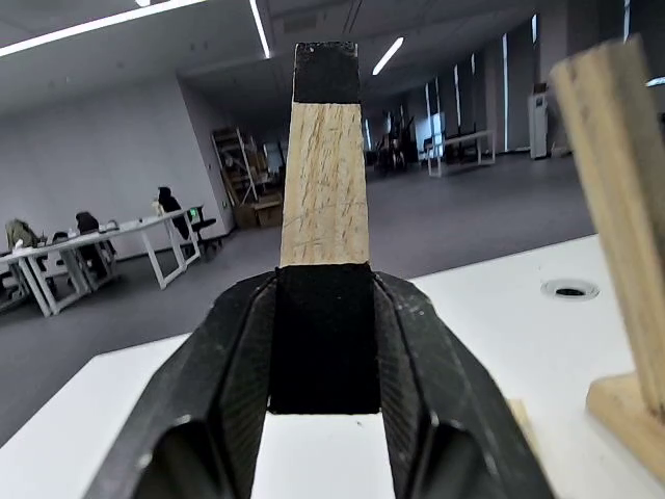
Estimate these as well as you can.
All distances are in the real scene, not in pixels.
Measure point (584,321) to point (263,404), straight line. 0.381 meters
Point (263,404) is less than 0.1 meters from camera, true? yes
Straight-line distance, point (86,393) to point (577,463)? 0.512 meters
